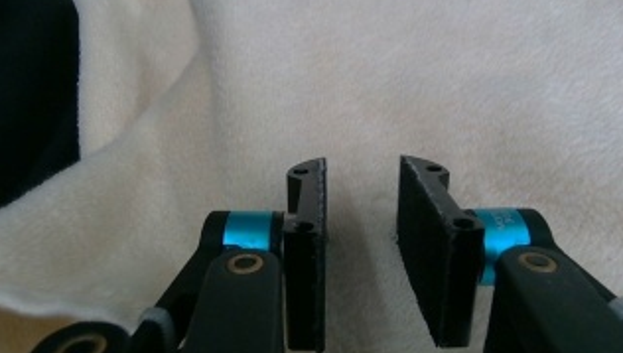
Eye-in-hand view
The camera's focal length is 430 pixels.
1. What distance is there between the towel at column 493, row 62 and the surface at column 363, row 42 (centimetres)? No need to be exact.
5 cm
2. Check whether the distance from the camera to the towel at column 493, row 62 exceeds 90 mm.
yep
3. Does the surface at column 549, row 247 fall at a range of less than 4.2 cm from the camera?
nope
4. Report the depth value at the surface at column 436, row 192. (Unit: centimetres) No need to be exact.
9 cm
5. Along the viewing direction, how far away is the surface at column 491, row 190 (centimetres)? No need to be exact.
13 cm
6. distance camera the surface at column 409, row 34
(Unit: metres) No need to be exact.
0.16 m
